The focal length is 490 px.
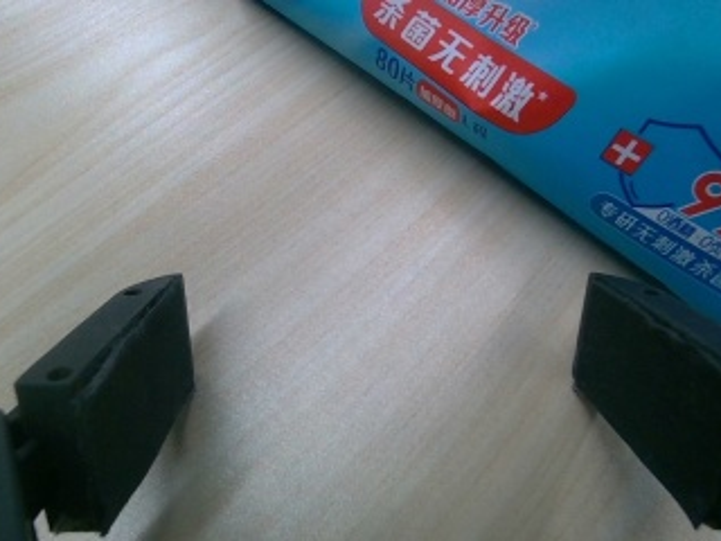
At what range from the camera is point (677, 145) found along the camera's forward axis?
0.089m

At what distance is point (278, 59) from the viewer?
5.87 inches

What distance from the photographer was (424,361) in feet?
0.342

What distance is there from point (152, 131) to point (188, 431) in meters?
0.083

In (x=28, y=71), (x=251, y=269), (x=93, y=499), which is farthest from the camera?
(x=28, y=71)

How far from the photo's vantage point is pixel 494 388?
102 millimetres

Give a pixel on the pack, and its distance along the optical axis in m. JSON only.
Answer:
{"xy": [636, 136], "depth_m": 0.093}

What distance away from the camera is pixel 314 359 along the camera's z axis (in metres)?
0.105

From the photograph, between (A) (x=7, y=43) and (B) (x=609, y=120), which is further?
(A) (x=7, y=43)

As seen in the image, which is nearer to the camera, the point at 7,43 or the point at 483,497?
the point at 483,497

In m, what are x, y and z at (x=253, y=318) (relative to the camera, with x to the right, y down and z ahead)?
(-0.024, 0.011, 0.108)

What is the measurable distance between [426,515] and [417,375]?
0.026 m

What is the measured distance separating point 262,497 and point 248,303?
41mm

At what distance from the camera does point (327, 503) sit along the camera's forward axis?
0.091 meters

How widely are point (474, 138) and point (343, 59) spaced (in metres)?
0.055

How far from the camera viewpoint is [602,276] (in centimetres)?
9.0

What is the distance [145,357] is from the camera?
0.071 meters

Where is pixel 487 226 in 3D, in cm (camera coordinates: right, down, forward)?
(3.1, -1.1, 12.1)
